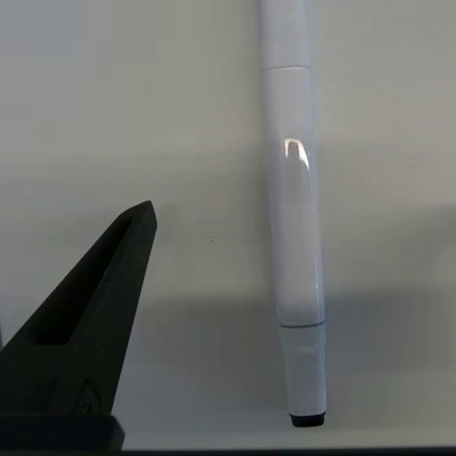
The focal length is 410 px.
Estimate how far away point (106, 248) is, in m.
0.097
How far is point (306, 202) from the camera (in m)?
0.143
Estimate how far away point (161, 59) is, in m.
0.143
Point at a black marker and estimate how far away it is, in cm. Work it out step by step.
Position in the image: (293, 222)
Endpoints: (269, 214), (318, 211)
Span in the image = √((318 − 269)² + (214 − 211)²) = 49 px
Actual span ≈ 1.7 cm
Distance = focal length × actual span / span in the image = 410 × 1.7 / 49 = 14.2 cm
